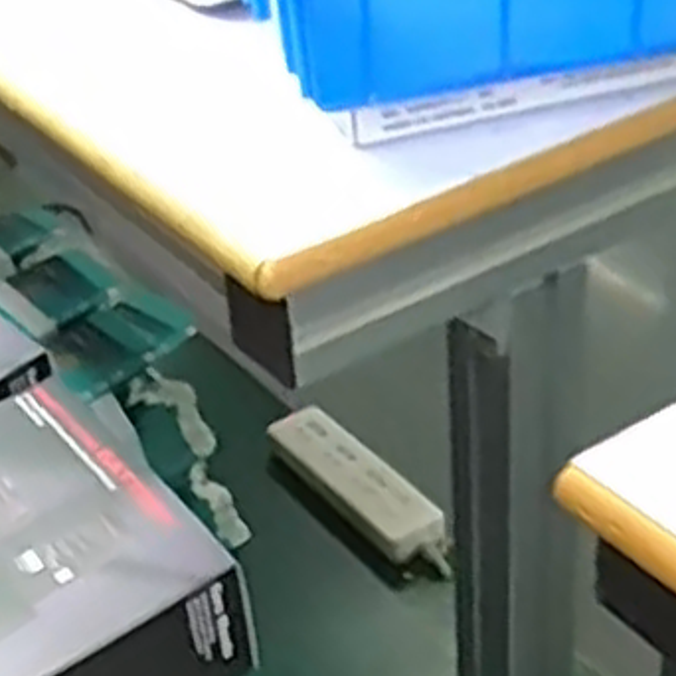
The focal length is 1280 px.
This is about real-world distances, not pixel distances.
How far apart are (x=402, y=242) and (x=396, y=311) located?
31 mm

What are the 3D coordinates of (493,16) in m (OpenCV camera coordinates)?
(0.052, -0.107, 0.426)

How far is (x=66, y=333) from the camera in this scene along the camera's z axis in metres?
0.962

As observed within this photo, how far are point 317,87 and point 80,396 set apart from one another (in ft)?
1.665

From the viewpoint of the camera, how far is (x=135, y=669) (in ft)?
1.644

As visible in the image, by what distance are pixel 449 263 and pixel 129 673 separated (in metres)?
0.203

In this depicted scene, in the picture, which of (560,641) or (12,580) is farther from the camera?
(560,641)

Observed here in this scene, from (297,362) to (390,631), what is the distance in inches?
22.26

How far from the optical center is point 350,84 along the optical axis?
0.430 m

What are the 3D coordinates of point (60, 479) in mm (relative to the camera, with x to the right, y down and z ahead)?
(-121, 62, 553)

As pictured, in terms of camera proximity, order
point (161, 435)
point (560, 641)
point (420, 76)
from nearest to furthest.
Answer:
point (420, 76) → point (560, 641) → point (161, 435)

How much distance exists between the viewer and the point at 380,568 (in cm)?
98.0

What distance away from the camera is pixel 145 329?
0.954 metres

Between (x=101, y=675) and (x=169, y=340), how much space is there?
0.474 m

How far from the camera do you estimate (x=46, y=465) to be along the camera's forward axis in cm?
56.1

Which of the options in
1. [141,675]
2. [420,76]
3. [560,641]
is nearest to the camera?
[420,76]

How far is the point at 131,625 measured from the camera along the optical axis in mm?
492

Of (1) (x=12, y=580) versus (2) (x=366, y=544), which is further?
(2) (x=366, y=544)

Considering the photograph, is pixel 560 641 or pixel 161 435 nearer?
pixel 560 641

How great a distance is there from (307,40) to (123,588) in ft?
0.744

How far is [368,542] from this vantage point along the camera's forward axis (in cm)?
98.0

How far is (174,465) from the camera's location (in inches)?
37.51

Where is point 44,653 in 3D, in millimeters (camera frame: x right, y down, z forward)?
(-111, 119, 482)
